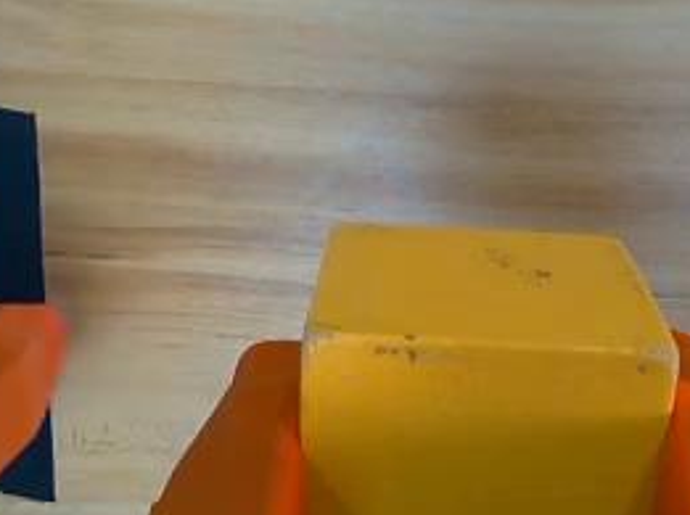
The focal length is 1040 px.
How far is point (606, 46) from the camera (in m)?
0.226
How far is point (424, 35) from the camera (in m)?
0.230
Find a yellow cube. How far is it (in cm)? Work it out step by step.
Position in the image: (487, 368)
Edges: (303, 419), (662, 437)
Apparent size = sqrt((662 - 303)^2 + (437 - 419)^2) = 359 px
Actual size ≈ 4.1 cm
Distance from the camera = focal length * actual size / apparent size = 1040 * 4.1 / 359 = 11.9 cm
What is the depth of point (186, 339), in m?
0.257
